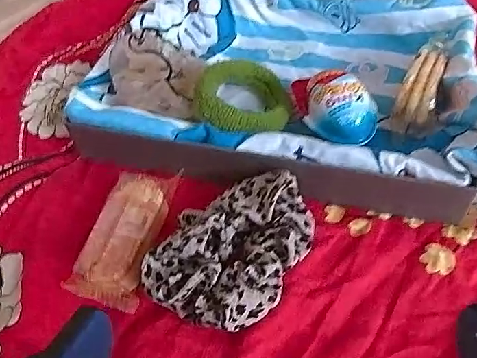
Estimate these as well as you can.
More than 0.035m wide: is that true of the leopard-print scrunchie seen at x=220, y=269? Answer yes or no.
Yes.
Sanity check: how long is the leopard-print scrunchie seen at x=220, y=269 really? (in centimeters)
10.2cm or so.
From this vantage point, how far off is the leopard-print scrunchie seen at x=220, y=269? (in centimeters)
21.4cm, roughly.
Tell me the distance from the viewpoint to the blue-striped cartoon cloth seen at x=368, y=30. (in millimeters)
It's roughly 383mm from the lens.
